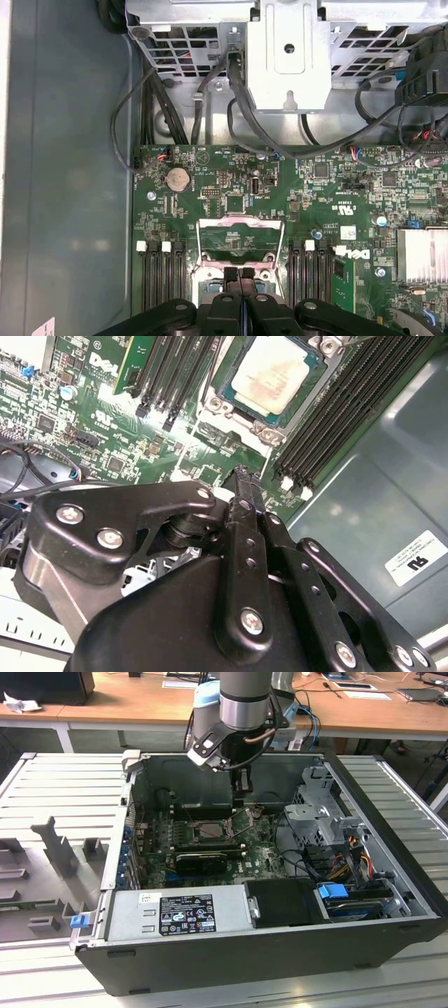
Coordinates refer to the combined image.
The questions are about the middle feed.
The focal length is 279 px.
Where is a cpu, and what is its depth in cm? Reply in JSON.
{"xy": [277, 377], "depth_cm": 18.8}
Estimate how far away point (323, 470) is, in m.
0.23
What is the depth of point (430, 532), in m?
0.14
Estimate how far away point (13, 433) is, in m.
0.22
